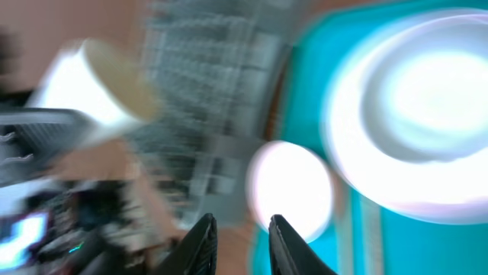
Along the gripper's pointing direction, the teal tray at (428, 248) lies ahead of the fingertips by 9.5 centimeters.
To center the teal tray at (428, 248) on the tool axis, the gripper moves 17.4 centimeters to the right and 12.0 centimeters down.
